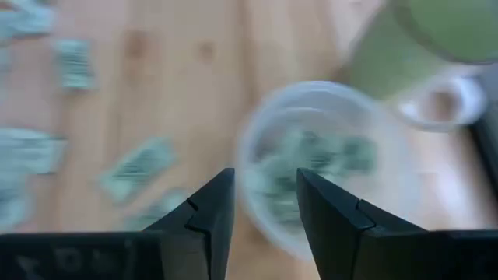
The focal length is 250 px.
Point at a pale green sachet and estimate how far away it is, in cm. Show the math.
Position in the image: (127, 179)
Edges: (108, 194), (169, 144)
Apparent span = sqrt((169 - 108)^2 + (194 - 144)^2) = 79 px
Real span ≈ 6.0 cm
Distance = focal length * real span / apparent span = 250 * 6.0 / 79 = 19.0 cm
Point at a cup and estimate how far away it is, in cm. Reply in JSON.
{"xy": [428, 43], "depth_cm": 16.3}
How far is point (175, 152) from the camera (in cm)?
21.7
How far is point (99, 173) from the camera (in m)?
0.201
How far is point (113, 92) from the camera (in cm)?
22.4
